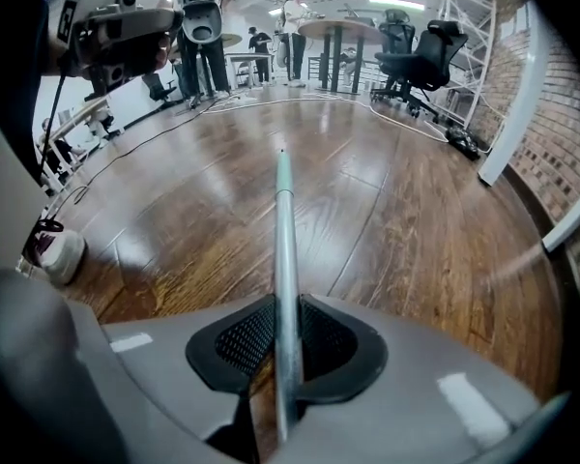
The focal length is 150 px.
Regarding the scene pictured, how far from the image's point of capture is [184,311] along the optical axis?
0.329ft

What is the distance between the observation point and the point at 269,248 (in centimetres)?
13.8

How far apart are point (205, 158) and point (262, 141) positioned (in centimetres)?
12.6

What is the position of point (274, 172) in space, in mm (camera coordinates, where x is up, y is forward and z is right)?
(90, 209, -24)

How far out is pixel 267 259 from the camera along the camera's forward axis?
0.13 m

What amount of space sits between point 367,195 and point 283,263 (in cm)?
14.4

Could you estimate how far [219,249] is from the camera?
0.14 metres

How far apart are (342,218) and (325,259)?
0.06m

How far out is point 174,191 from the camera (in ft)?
0.63

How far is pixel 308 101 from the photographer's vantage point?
23.88 inches

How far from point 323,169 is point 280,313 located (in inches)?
7.99

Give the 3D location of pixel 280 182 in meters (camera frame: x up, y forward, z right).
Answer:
(0.065, 0.184, -0.012)

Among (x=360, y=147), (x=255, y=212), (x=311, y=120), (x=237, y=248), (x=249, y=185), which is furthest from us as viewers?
(x=311, y=120)

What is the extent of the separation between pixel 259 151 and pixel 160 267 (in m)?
0.25

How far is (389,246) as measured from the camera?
0.14 meters

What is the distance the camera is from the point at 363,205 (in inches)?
6.68

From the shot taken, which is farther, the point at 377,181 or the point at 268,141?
the point at 268,141

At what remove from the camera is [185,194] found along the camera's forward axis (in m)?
0.19

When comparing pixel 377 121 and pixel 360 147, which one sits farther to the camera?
pixel 377 121

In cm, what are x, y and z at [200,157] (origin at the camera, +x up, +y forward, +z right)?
(15.6, 25.5, -18.8)

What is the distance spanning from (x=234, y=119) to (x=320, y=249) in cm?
56.0

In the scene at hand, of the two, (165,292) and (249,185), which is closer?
(165,292)

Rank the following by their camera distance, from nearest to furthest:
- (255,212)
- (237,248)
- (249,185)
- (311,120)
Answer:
(237,248) → (255,212) → (249,185) → (311,120)
